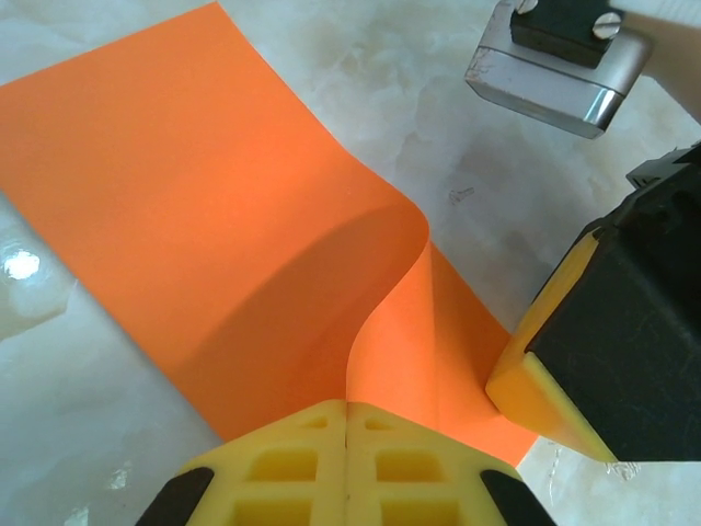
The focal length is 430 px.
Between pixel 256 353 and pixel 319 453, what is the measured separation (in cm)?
6.4

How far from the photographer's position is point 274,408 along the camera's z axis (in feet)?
0.42

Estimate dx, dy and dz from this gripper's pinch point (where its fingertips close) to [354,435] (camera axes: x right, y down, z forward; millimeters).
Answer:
(1, -5, -19)

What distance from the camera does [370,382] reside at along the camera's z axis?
0.14 m

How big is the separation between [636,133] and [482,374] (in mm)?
158

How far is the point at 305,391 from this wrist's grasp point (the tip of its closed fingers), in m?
0.04

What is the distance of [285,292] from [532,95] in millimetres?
88

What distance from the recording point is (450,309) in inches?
6.06

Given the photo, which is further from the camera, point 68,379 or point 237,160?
point 237,160

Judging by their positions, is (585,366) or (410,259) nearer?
(585,366)

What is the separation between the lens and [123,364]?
118 millimetres

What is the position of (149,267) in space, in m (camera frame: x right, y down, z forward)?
(-0.058, 0.000, 0.127)

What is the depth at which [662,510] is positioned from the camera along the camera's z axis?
0.16 m

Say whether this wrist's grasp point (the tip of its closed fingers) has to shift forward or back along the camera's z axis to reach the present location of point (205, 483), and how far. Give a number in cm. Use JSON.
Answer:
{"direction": "back", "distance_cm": 3.3}

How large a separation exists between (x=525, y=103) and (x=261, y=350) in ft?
0.32

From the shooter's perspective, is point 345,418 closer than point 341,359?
Yes

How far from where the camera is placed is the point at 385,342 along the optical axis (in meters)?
0.14

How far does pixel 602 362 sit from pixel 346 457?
2.61 inches

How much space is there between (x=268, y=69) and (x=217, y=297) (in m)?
0.09

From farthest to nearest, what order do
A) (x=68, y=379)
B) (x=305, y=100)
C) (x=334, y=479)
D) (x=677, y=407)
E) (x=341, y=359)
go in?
(x=305, y=100) > (x=341, y=359) > (x=68, y=379) > (x=677, y=407) > (x=334, y=479)

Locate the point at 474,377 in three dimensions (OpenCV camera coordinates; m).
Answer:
(0.046, 0.038, 0.149)

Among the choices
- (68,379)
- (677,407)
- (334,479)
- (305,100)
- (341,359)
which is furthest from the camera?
(305,100)

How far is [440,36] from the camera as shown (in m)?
0.19

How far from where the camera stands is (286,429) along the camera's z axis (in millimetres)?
78

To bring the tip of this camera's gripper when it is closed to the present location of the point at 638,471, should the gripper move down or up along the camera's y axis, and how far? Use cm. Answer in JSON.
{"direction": "down", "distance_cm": 4.2}

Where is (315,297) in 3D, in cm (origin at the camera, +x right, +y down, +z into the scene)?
(-0.9, 1.0, 14.0)

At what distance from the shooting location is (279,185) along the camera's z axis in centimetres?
14.7
